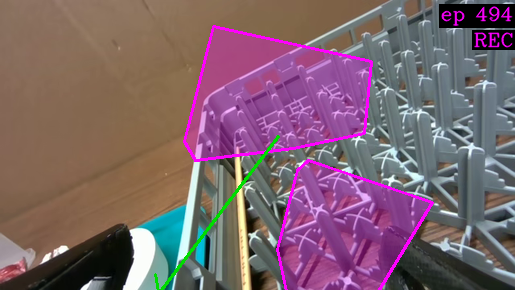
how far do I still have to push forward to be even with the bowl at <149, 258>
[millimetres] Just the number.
138
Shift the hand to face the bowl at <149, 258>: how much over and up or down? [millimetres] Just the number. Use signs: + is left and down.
119, 166
